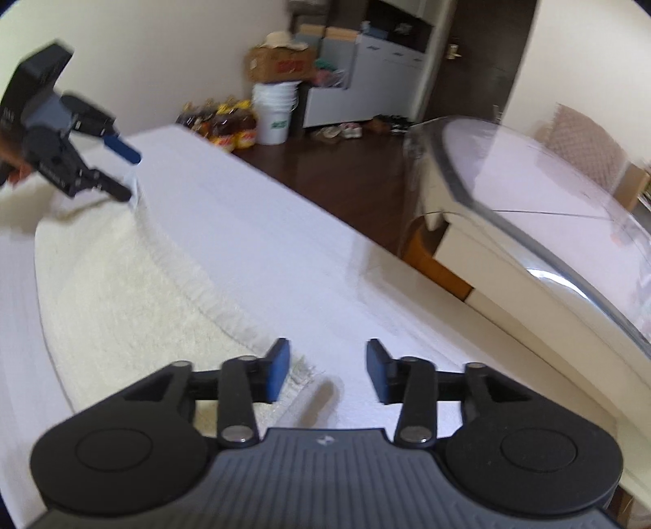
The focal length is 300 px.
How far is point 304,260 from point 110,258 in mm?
178

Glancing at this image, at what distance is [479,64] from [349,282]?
129.23 inches

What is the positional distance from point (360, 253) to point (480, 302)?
12.3cm

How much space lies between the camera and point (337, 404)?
175 mm

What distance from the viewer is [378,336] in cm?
21.8

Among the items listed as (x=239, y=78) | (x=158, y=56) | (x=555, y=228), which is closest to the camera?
(x=555, y=228)

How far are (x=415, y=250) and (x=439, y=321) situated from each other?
0.276 ft

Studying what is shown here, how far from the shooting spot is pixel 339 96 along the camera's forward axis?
2.046 m

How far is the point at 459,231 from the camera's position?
0.226 metres

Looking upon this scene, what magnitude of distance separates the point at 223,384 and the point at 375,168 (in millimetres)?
2093

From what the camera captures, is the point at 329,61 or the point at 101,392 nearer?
the point at 101,392

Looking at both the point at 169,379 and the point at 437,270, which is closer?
the point at 169,379

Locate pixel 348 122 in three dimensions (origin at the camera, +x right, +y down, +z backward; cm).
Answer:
(19.4, -131.0, -234.0)

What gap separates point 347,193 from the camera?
165.9 cm

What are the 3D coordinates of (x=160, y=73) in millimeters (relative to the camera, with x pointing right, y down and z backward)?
(-966, -1187, -1277)

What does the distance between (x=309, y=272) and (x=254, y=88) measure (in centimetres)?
196.2

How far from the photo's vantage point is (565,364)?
21.1cm

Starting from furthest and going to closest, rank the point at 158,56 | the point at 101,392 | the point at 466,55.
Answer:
the point at 466,55, the point at 158,56, the point at 101,392

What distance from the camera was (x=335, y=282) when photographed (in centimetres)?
24.9

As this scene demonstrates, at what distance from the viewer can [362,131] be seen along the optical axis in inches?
97.87

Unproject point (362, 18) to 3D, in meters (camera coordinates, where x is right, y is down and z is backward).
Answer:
(0.277, -1.954, -1.650)

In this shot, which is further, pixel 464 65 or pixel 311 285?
pixel 464 65

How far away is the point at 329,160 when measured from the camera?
1.936 m
